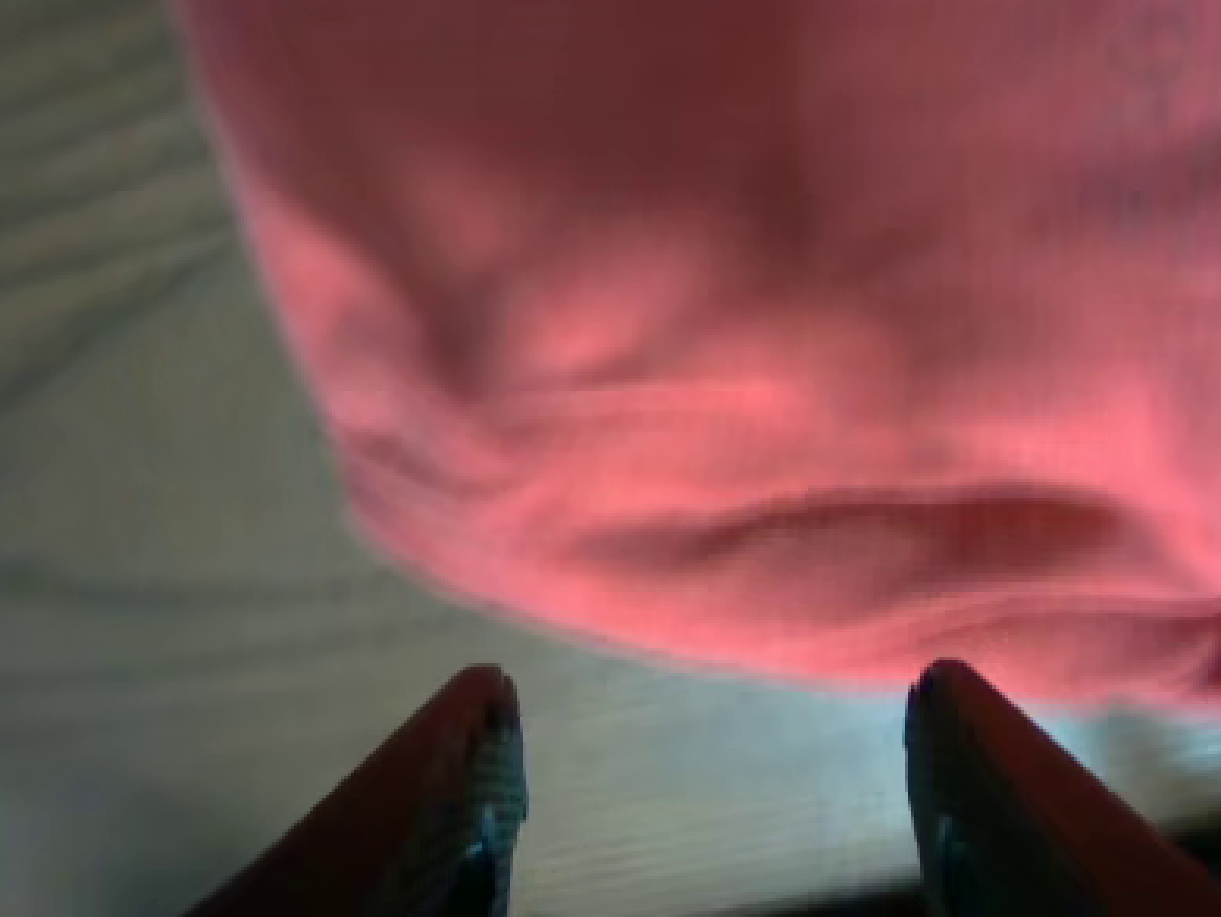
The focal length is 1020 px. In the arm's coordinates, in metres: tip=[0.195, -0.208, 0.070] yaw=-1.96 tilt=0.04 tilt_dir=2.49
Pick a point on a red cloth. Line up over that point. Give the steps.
Red cloth: pixel (975, 208)
Spot straight below the gripper: (715, 361)
Gap right in the image ≈ 0.036 m
Gap up in the image ≈ 0.025 m
Image right, in the arm's axes = (cos(yaw), sin(yaw)) = (cos(-1.96), sin(-1.96)) = (-0.379, -0.925)
Image up, in the arm's axes = (-sin(yaw), cos(yaw)) = (0.925, -0.379)
Move = gap right * image right + gap up * image up = 0.036 * (-0.379, -0.925) + 0.025 * (0.925, -0.379) = (0.009, -0.043) m
Target = tip + move = (0.195, -0.208) + (0.009, -0.043) = (0.204, -0.251) m
Distance to move = sqrt(0.009^2 + (-0.043)^2) = 0.044 m
Lined up to begin with (within 0.02 m)? 0.044 >= 0.02, so no
